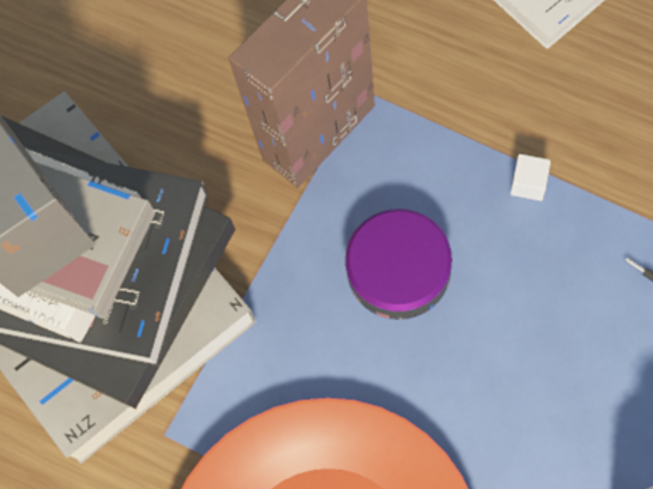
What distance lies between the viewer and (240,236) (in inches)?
35.23

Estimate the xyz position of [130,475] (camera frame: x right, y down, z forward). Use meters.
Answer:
(-0.148, 0.176, 0.839)

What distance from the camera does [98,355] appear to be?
802mm

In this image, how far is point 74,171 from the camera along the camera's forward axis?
0.778m

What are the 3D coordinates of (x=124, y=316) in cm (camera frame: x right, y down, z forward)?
(-14.3, 5.1, 78.3)

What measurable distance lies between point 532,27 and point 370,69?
0.564 feet

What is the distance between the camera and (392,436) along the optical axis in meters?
0.812

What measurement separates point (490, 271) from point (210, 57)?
312mm

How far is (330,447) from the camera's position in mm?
822

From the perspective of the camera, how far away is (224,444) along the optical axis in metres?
0.815

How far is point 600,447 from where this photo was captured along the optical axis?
814mm

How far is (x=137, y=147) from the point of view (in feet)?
3.044

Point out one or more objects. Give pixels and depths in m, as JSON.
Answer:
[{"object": "box", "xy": [308, 73], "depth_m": 0.762}, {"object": "can", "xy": [398, 264], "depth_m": 0.838}]
